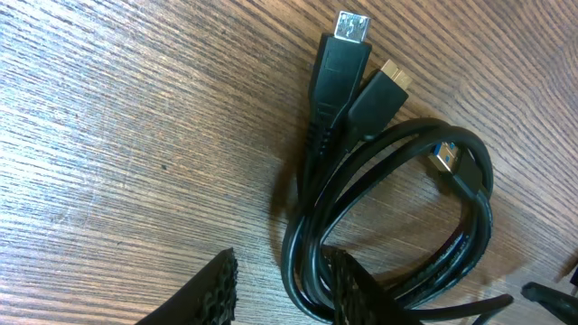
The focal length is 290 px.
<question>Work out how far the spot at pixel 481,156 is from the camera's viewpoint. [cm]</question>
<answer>About 12.1 cm.</answer>
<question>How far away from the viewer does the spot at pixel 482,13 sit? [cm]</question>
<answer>The depth is 10.7 cm.</answer>
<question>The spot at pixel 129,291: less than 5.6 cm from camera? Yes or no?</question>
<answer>No</answer>
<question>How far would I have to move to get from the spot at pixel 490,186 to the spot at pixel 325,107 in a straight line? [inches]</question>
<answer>Best guess: 3.7 in.</answer>
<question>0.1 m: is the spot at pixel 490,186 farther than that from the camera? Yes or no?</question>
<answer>Yes</answer>
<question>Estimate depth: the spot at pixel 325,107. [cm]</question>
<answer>The spot at pixel 325,107 sits about 9.5 cm away.</answer>
